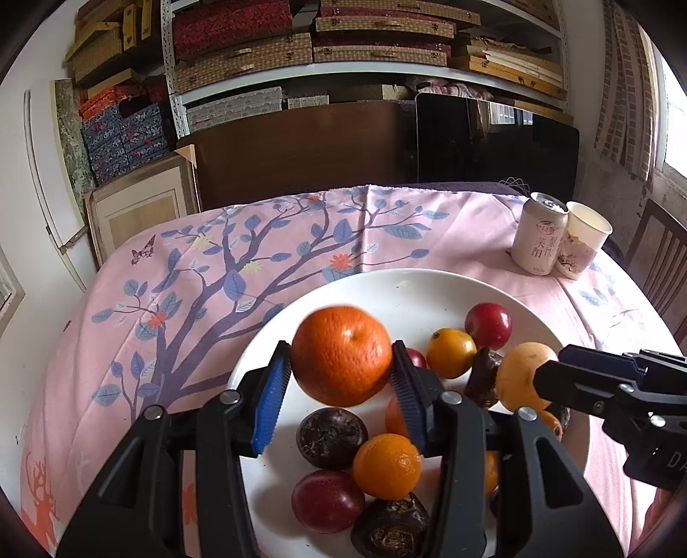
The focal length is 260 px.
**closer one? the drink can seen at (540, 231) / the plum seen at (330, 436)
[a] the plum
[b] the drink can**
[a]

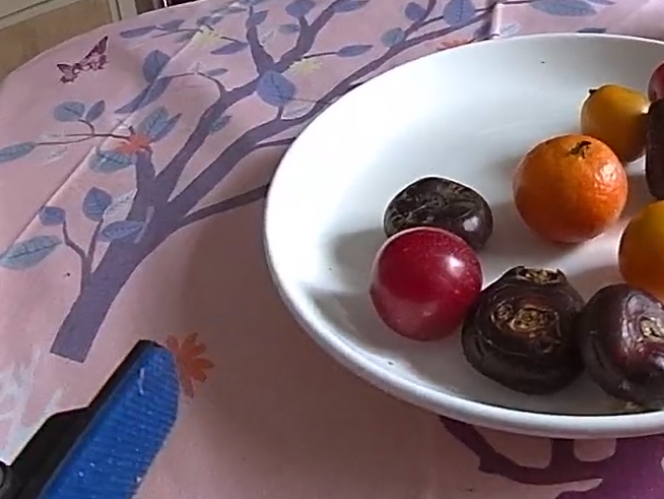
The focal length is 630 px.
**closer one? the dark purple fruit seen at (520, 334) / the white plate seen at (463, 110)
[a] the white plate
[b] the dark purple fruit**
[b]

